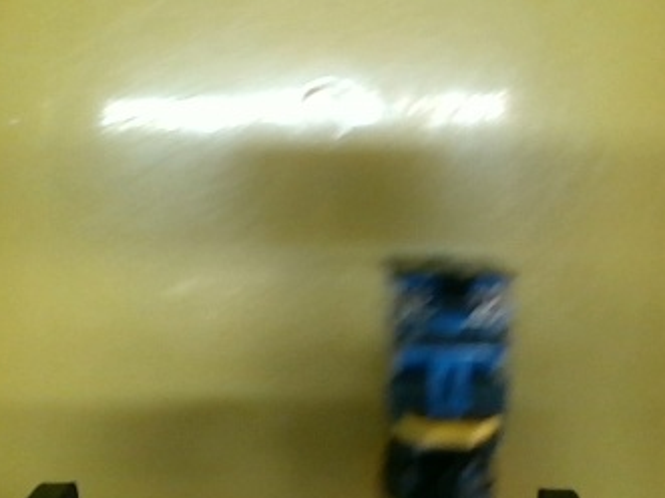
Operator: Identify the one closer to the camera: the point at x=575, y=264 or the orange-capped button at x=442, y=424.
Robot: the orange-capped button at x=442, y=424
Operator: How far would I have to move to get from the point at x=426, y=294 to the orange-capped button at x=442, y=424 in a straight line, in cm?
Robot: 2.9 cm
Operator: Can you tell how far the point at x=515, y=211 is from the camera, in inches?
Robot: 8.3 in
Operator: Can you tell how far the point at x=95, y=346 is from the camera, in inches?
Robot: 8.5 in
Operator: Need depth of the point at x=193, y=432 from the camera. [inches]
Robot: 8.6 in
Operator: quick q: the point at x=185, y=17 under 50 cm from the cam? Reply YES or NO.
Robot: YES
